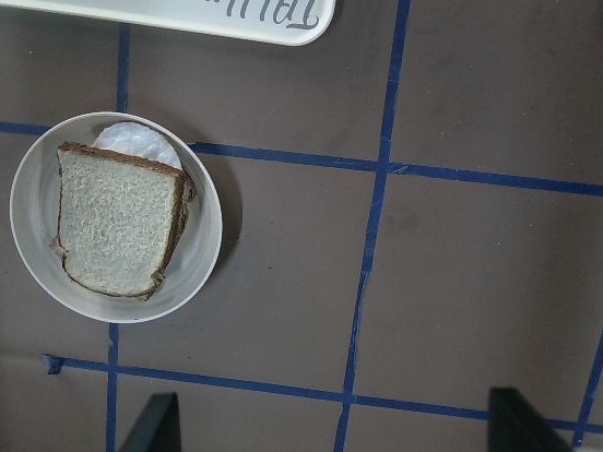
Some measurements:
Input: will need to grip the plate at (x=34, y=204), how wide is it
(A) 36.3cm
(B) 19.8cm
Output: (B)
